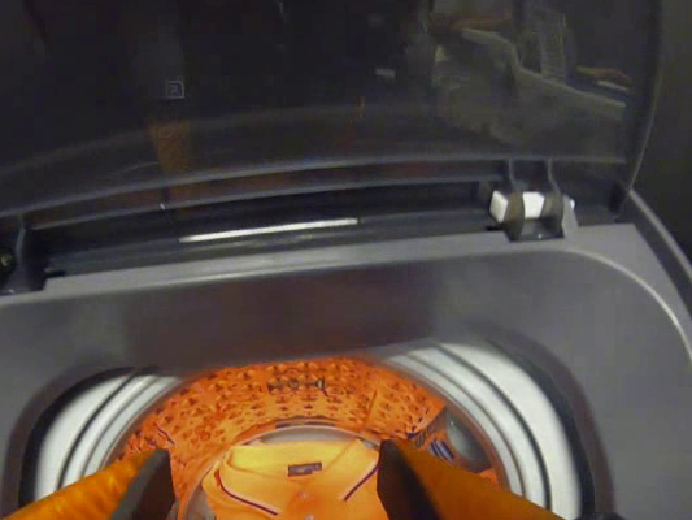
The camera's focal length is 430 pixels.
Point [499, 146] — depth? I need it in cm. approximately 15.9 cm
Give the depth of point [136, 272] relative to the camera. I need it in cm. approximately 14.0 cm
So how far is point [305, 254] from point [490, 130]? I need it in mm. approximately 91 mm
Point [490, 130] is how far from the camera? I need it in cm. approximately 15.4 cm
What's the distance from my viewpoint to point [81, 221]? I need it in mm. approximately 145 mm
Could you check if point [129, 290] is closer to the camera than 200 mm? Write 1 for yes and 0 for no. 1
